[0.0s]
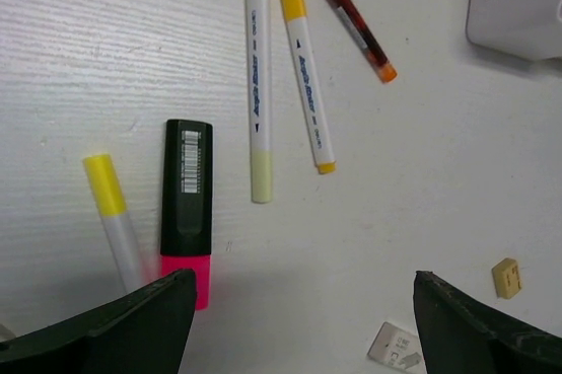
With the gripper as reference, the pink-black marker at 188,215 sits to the left.
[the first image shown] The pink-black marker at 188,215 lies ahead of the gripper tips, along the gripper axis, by 61 mm.
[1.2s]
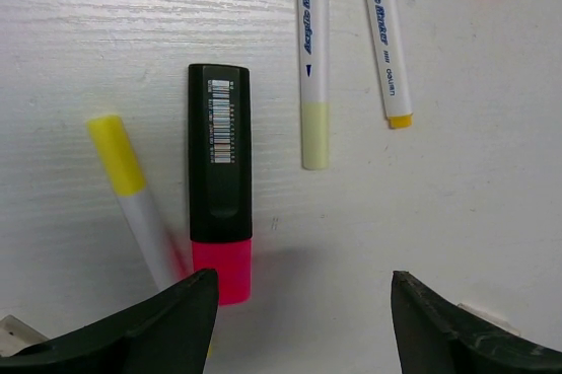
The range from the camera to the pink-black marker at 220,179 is 166 mm.
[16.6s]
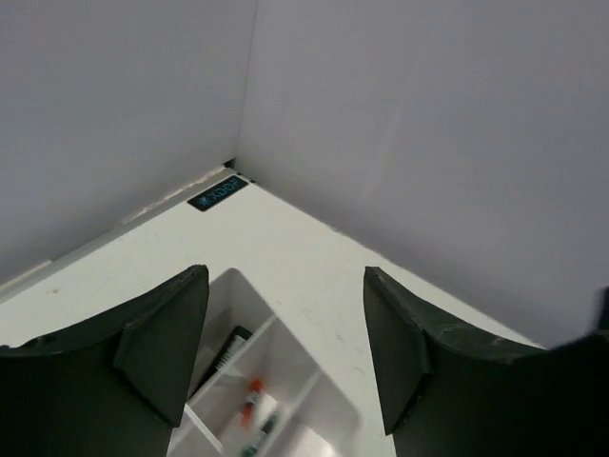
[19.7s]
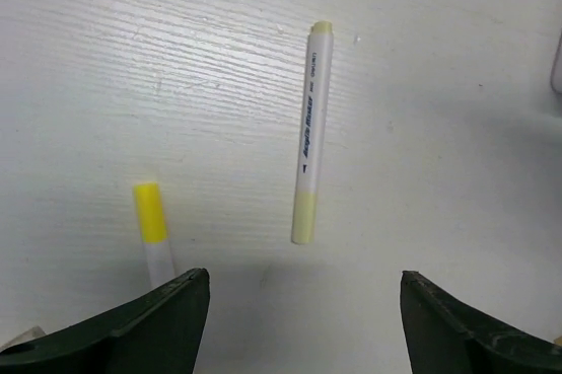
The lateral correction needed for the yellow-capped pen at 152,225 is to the left.
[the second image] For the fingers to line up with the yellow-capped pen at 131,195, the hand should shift 71 mm left.
